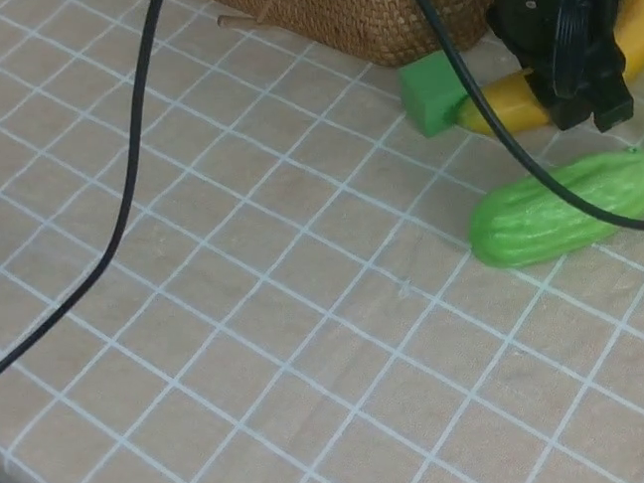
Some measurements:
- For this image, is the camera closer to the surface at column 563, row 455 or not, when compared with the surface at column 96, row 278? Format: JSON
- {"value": true}
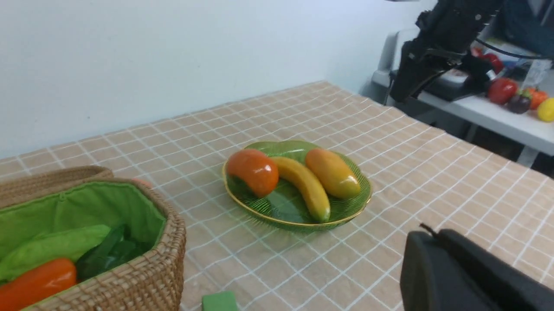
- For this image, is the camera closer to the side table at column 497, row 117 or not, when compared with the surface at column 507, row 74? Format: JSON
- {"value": true}
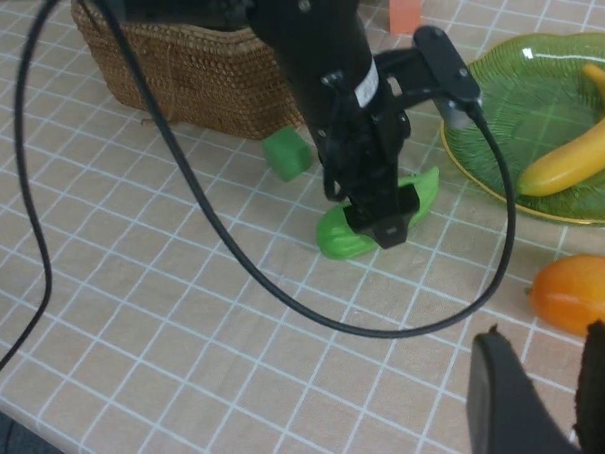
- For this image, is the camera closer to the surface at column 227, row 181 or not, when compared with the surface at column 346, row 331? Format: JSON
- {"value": false}
